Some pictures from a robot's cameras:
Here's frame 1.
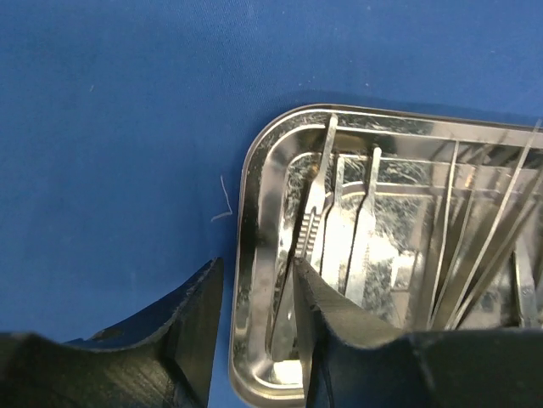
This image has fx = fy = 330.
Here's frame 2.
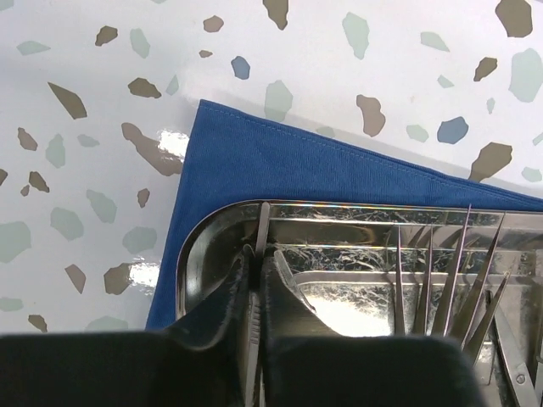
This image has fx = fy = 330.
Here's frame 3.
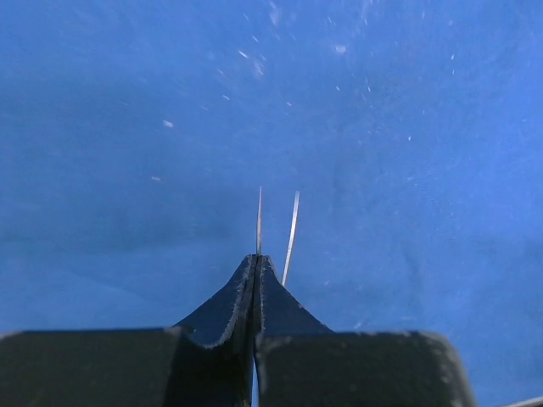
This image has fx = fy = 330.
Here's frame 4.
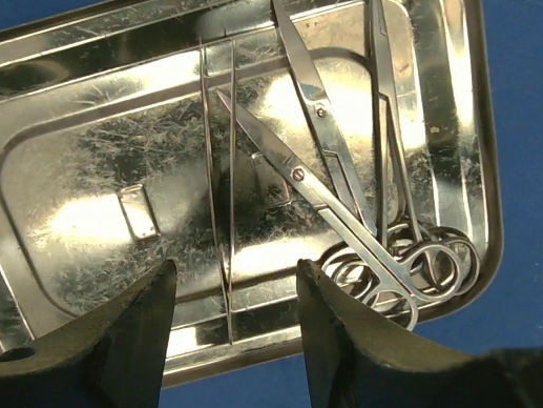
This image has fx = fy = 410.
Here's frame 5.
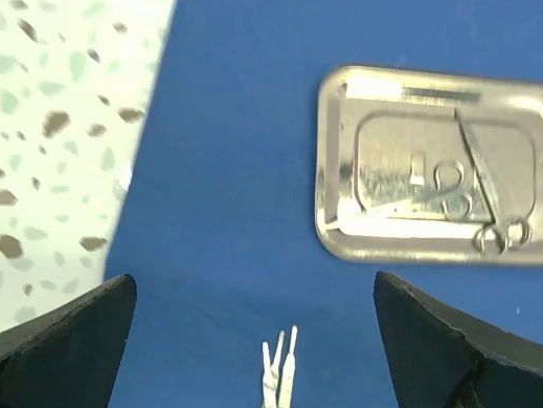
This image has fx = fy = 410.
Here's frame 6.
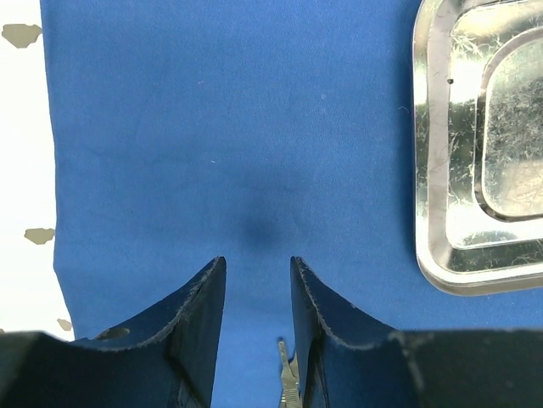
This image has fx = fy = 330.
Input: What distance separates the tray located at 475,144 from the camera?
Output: ~6.4 in.
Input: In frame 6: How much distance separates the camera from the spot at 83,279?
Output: ~7.6 in.
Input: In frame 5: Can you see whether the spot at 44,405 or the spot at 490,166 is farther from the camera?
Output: The spot at 490,166.
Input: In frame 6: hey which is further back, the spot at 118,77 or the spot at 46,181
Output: The spot at 46,181.
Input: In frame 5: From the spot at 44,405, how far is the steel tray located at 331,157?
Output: ~11.3 in.
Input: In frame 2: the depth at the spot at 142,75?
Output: ~5.5 in.
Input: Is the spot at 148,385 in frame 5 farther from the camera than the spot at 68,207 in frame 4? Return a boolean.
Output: True
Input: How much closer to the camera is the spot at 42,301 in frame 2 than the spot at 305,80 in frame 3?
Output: 1.1 in.
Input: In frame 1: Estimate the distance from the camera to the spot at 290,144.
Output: ~5.7 in.
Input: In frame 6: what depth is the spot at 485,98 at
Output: ~6.1 in.
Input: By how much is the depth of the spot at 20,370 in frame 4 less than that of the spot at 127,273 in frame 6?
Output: 5.2 in.
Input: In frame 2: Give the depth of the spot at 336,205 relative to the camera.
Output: ~5.8 in.
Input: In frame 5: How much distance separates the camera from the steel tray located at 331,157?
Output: ~13.5 in.
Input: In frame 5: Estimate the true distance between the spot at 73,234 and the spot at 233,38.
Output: ~8.1 in.
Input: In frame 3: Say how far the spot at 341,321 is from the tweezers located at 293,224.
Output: ~3.6 in.
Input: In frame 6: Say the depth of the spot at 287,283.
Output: ~7.5 in.
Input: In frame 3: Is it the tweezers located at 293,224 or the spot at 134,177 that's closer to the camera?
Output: The spot at 134,177.
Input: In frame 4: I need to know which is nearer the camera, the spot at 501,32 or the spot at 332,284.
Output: The spot at 332,284.
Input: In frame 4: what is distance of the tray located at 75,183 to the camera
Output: ~6.8 in.
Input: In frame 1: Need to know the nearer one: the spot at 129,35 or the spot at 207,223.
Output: The spot at 129,35.
